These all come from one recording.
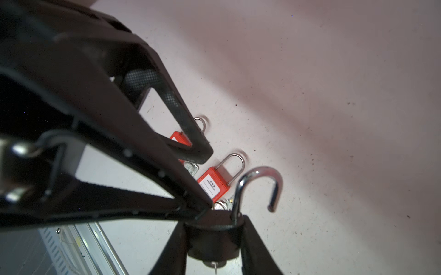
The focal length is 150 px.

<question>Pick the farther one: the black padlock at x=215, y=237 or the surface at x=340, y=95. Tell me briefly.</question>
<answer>The surface at x=340, y=95.</answer>
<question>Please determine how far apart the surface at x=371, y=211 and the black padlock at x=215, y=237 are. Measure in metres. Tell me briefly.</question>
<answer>My estimate is 0.210 metres.</answer>
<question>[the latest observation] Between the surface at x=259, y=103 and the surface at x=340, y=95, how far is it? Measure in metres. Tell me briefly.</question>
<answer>Estimated: 0.101 metres.</answer>
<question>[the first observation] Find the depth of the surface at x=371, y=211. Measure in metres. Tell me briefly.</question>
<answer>0.177 metres.</answer>
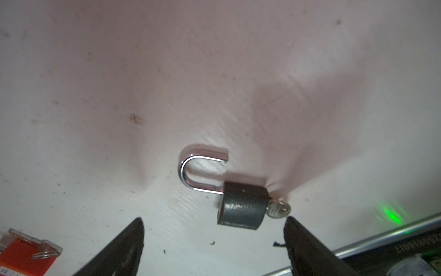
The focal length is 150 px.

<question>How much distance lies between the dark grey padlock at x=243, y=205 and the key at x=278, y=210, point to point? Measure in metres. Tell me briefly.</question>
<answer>About 0.029 metres apart.</answer>
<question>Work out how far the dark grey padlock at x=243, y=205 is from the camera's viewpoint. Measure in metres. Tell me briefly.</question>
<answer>It's 0.099 metres away.</answer>
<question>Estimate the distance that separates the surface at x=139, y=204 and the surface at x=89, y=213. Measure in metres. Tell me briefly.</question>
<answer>About 0.051 metres apart.</answer>
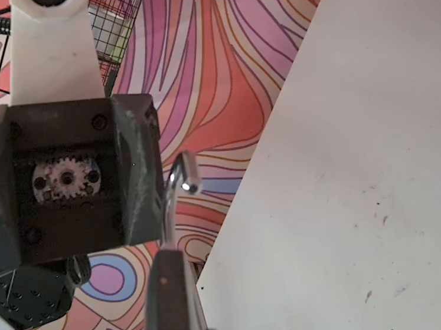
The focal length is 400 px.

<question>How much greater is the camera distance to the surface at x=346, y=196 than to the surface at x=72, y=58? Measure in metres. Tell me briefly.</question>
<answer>About 0.253 metres further away.</answer>
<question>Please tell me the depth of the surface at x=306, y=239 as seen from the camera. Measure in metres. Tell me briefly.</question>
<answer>Roughly 0.475 metres from the viewpoint.</answer>
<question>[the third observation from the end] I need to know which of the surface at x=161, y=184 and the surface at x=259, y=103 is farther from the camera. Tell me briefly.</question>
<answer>The surface at x=259, y=103 is the farther one.</answer>
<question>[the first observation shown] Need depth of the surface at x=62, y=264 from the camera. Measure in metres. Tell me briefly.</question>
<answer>Somewhere near 0.298 metres.</answer>
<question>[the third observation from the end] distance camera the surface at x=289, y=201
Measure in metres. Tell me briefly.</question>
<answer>Around 0.203 metres.</answer>
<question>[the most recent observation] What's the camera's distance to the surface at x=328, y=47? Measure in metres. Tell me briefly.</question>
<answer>Roughly 0.558 metres.</answer>
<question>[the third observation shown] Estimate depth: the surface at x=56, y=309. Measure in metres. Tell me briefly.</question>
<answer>0.280 metres, roughly.</answer>
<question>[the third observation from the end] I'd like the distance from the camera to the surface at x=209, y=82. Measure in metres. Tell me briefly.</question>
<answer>Its depth is about 0.258 metres.</answer>
